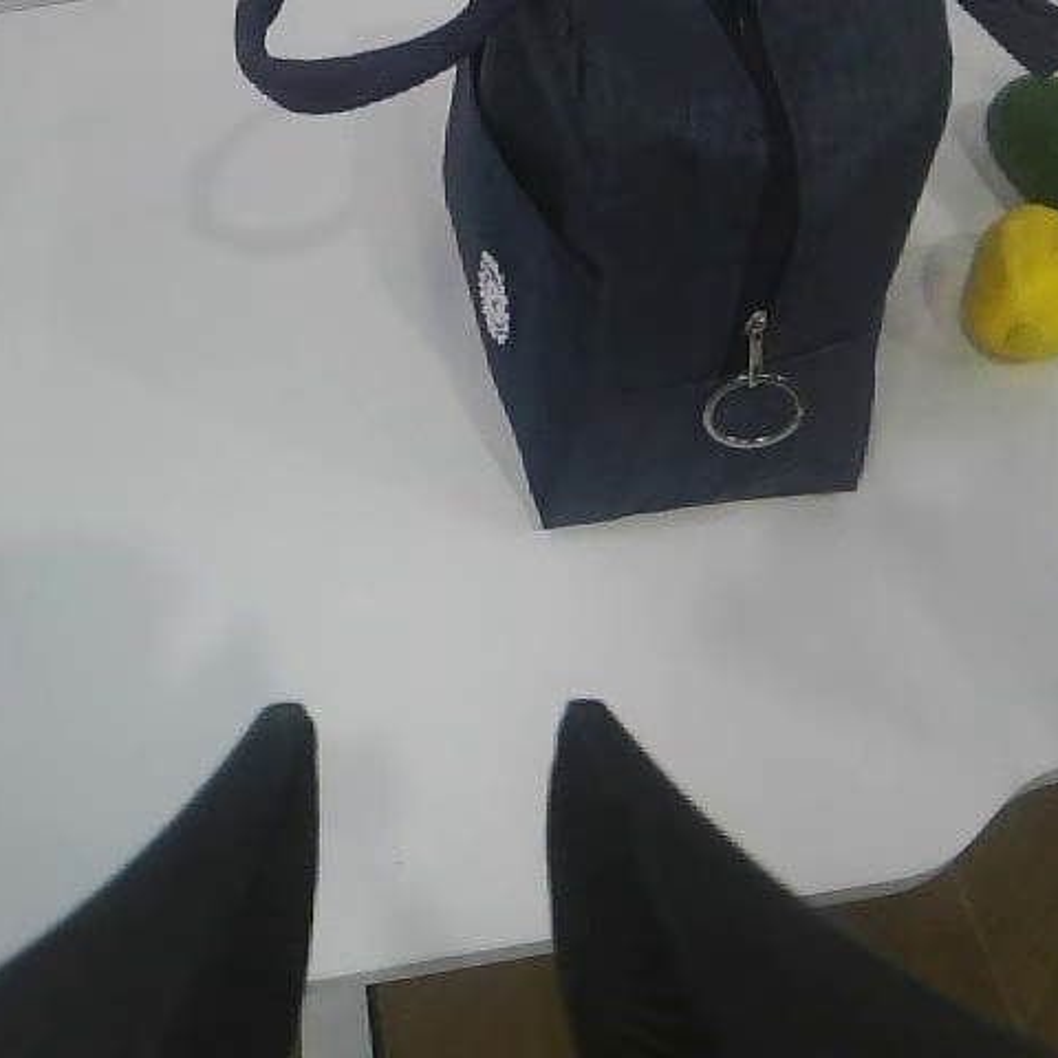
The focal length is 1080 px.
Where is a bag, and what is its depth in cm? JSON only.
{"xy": [675, 199], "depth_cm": 32.2}
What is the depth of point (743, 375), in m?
0.372
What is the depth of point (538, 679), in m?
0.390
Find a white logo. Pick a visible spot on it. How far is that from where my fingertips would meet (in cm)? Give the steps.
Where the fingertips would meet: at (434, 813), depth ≈ 12.0 cm
White logo: at (492, 294), depth ≈ 41.9 cm
Ahead = object depth − fingertip depth = 41.9 − 12.0 = 29.9 cm
Right of the fingertips ≈ 2.9 cm
Down from the fingertips ≈ -11.2 cm
Total distance = √(ahead² + right² + down²) = √(29.9² + 2.9² + (-11.2)²) = 32.1 cm
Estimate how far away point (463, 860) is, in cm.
35.4
